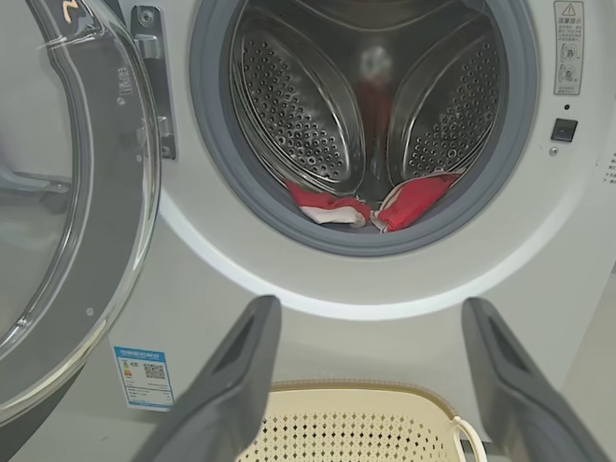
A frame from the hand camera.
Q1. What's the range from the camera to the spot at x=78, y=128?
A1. Around 0.351 m

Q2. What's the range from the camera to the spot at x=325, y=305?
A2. Around 0.523 m

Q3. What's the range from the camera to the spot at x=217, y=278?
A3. Around 0.522 m

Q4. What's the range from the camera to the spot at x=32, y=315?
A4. Around 0.326 m

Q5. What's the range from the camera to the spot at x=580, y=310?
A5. Around 0.466 m

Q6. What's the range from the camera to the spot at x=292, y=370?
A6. Around 0.557 m

